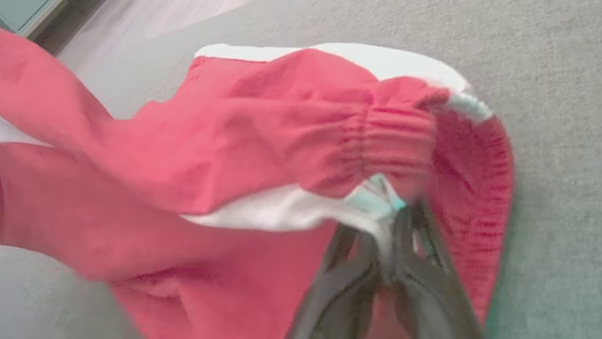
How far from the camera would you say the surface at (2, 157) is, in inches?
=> 9.2 in
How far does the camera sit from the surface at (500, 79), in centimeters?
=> 20.6 cm
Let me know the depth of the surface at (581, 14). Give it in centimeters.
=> 20.3 cm
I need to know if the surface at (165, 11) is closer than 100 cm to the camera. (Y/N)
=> N
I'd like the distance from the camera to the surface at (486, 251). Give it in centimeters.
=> 15.5 cm
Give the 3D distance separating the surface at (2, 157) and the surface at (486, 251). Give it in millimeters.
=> 221 mm
